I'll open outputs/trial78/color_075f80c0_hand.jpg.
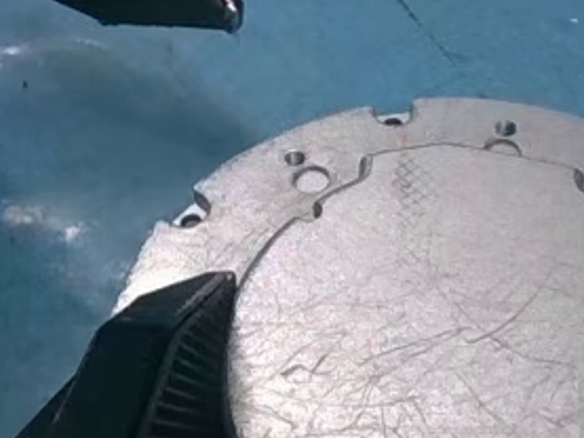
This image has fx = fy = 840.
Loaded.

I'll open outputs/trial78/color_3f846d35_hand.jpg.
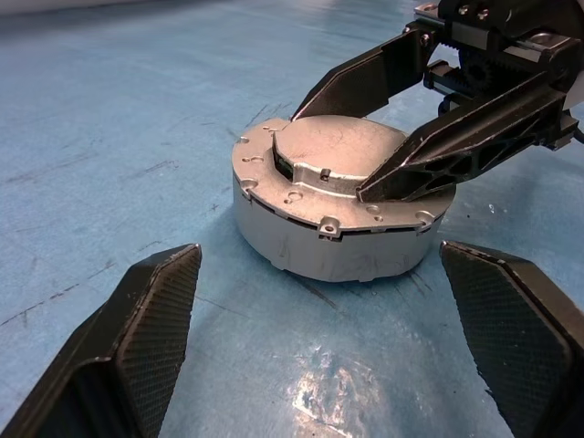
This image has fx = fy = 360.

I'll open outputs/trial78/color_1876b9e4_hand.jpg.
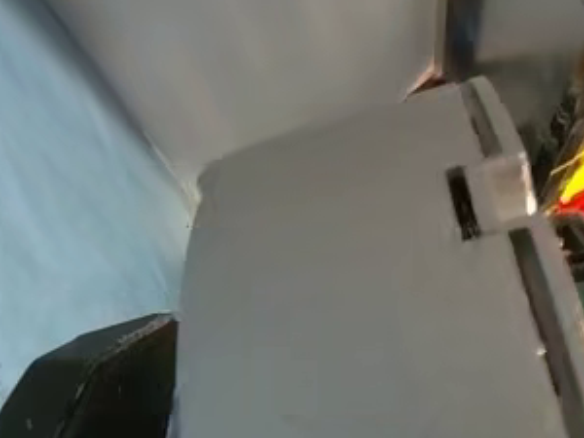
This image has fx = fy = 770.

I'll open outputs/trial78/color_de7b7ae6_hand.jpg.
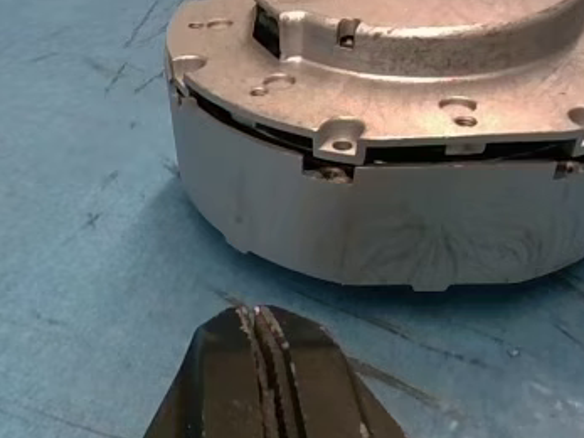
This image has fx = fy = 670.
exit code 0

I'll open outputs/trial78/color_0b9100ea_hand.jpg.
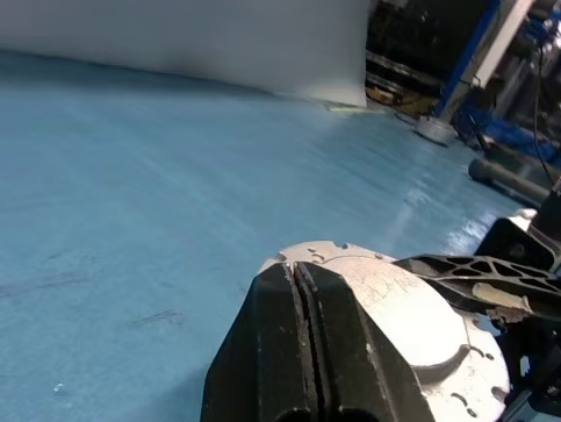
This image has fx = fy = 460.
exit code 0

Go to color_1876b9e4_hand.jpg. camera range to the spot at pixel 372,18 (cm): 84.1
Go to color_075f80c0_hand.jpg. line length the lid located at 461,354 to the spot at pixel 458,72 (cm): 10.1
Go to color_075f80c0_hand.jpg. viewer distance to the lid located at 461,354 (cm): 9.4
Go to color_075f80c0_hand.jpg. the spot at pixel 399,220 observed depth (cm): 10.7
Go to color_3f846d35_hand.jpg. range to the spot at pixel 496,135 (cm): 11.8
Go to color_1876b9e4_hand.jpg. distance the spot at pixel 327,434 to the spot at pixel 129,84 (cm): 76.4
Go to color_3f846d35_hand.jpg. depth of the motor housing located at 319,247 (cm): 12.5
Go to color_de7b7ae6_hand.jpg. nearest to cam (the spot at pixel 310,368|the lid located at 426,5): spot at pixel 310,368
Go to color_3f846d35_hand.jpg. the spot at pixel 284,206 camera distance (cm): 12.5
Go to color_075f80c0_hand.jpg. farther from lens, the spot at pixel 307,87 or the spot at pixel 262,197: spot at pixel 307,87
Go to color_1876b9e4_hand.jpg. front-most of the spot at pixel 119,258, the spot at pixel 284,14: spot at pixel 119,258
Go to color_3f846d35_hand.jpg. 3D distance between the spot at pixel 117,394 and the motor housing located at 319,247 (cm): 7.8
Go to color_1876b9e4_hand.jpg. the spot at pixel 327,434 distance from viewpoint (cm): 6.9
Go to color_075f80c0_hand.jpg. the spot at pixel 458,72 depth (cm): 18.1
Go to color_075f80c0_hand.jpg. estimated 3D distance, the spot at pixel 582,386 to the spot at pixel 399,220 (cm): 3.1
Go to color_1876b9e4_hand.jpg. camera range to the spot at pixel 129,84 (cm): 80.0
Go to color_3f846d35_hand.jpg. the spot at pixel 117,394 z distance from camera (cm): 6.2
